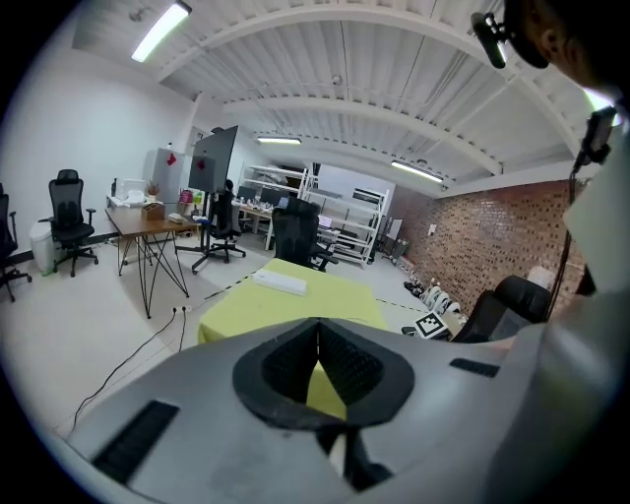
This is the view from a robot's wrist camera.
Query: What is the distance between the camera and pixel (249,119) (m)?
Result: Depth: 2.736 m.
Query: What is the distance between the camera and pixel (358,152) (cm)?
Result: Around 323.2 cm.
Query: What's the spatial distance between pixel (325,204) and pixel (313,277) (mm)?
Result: ~4500 mm
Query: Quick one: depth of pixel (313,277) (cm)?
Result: The depth is 80.0 cm.
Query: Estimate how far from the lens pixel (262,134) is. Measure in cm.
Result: It's roughly 349.9 cm from the lens.
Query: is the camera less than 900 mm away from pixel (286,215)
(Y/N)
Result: N
